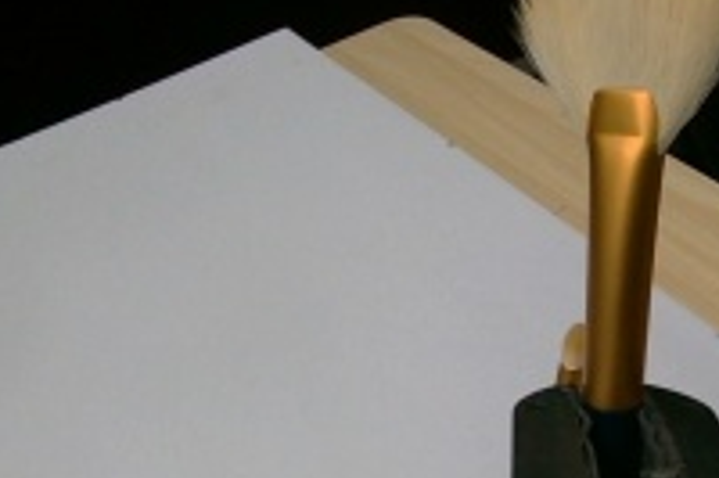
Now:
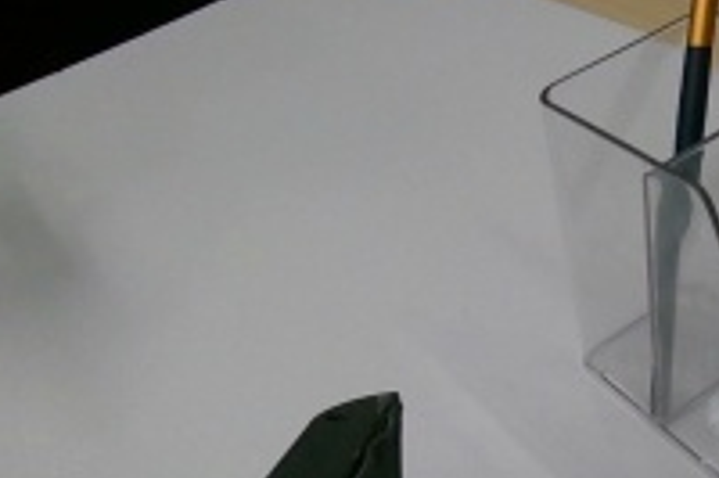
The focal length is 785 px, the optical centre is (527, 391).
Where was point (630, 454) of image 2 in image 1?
out of view
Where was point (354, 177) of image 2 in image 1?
[205, 406]
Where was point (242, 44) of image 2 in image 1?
[121, 174]
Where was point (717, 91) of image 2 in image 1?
out of view
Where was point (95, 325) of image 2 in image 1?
out of view
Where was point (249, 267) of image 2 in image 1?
out of view
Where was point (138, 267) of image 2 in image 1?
out of view
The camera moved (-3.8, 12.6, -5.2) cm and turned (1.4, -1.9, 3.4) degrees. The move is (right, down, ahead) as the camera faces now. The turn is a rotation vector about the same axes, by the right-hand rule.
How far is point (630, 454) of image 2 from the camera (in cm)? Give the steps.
Same point in image 1: out of view, so can't triangulate
Depth by eye ≈ 24.8 cm
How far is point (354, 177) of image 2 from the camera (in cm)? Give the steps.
Same point in image 1: (205, 406)
Lens distortion: small
With the camera's turn undone = (205, 406) rotated by (-1.4, 1.9, -3.4) degrees = (237, 443)
Parallax in y = 443 - 177 = 266 px
Pixels from centre = 443 - 391 = 52 px
Depth = (focal length * move down - pixels from centre * move ahead) / parallax = (785 * 12.6 - 52 * (-5.2)) / 266 = (9891 - (-270.4)) / 266 = 10161.4 / 266 = 38.2 cm
